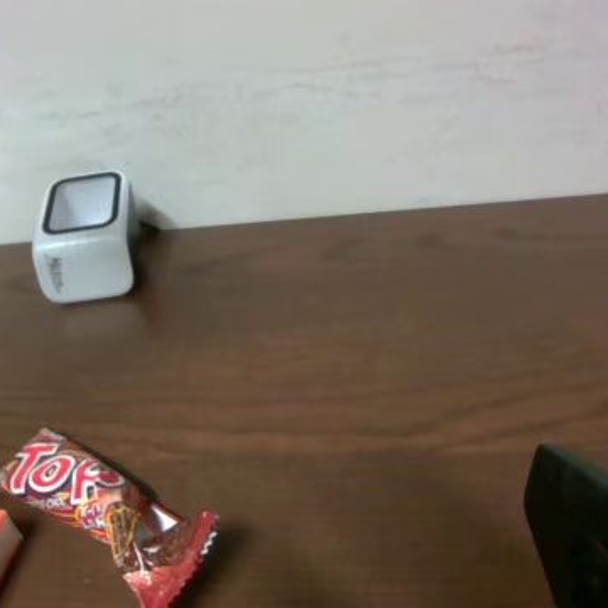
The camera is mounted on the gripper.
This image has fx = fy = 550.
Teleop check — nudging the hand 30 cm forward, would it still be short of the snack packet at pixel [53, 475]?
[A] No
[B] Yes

A

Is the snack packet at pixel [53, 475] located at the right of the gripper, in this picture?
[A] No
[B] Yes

A

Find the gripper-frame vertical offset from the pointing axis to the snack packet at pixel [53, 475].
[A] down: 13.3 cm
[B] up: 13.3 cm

A

